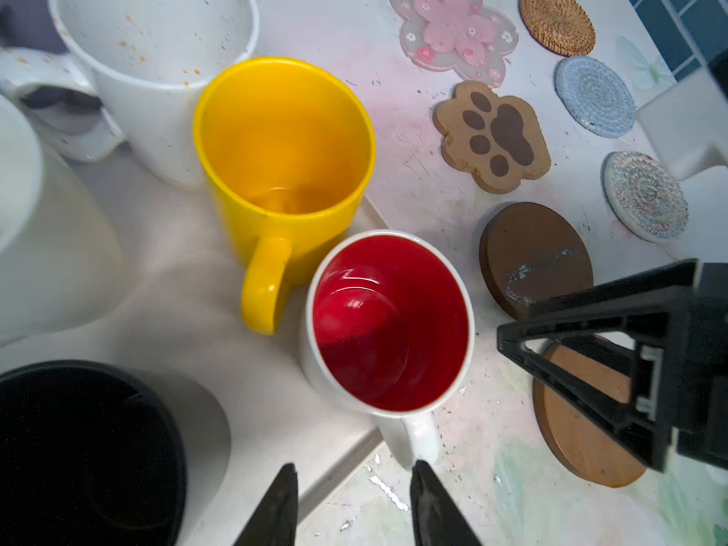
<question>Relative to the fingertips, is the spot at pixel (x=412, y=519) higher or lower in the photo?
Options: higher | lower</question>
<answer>lower</answer>
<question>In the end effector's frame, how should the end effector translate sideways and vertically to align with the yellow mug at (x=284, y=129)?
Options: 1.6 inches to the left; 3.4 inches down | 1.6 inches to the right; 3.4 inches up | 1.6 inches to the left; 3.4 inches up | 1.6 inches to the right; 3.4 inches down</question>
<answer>1.6 inches to the left; 3.4 inches up</answer>
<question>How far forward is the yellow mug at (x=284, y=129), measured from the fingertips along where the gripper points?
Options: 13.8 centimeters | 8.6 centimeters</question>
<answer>13.8 centimeters</answer>
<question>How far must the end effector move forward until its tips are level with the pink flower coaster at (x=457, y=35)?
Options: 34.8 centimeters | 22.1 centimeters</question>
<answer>34.8 centimeters</answer>
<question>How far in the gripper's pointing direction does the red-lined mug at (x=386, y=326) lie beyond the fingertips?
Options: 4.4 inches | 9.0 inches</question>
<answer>4.4 inches</answer>
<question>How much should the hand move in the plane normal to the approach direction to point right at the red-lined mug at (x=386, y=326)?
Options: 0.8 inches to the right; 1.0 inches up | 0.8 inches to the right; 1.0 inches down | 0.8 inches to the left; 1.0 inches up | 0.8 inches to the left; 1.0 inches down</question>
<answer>0.8 inches to the right; 1.0 inches down</answer>
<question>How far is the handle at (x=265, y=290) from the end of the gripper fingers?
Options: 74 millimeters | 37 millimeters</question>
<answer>74 millimeters</answer>
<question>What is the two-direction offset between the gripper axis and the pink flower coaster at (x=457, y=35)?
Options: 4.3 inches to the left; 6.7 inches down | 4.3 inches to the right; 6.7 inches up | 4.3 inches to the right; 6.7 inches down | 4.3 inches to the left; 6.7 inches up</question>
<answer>4.3 inches to the right; 6.7 inches up</answer>
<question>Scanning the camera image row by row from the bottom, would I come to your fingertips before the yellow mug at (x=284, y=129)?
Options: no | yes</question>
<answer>yes</answer>
